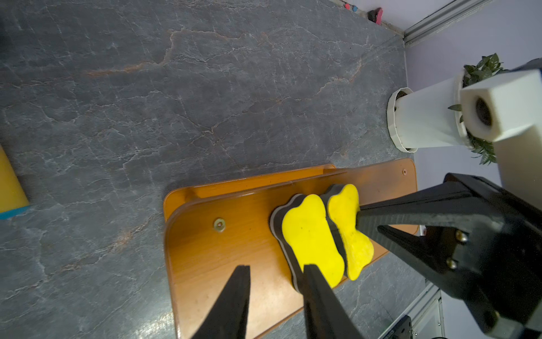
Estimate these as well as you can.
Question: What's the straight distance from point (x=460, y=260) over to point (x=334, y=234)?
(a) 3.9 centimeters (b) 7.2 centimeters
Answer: b

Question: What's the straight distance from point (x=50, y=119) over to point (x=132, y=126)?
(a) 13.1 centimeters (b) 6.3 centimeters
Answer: b

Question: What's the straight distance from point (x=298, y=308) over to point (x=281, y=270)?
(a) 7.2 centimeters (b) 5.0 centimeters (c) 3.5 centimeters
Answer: c

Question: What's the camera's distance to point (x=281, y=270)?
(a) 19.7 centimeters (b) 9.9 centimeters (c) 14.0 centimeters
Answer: c

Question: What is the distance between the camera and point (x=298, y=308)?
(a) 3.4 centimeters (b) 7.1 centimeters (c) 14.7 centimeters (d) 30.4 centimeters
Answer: c

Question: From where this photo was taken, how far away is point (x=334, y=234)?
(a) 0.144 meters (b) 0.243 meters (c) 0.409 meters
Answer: a

